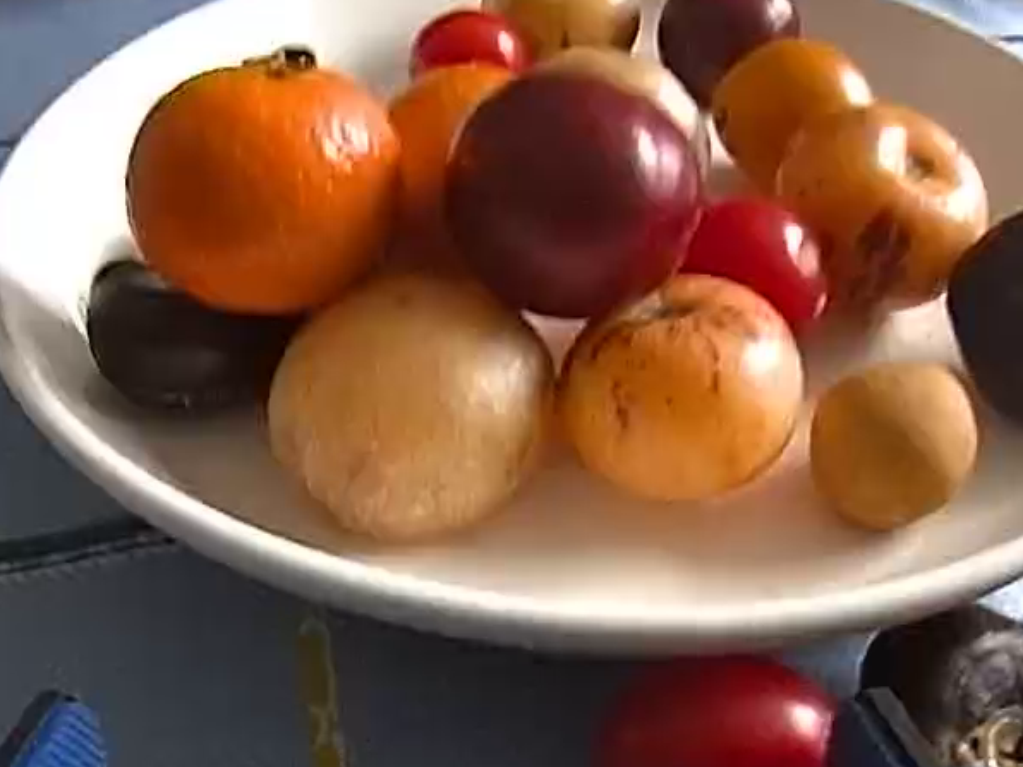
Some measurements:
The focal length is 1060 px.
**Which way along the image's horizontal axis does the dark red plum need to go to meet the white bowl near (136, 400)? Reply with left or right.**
left

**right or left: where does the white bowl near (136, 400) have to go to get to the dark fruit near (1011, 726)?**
right

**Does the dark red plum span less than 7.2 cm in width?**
yes

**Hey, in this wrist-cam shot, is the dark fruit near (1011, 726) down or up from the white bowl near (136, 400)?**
down

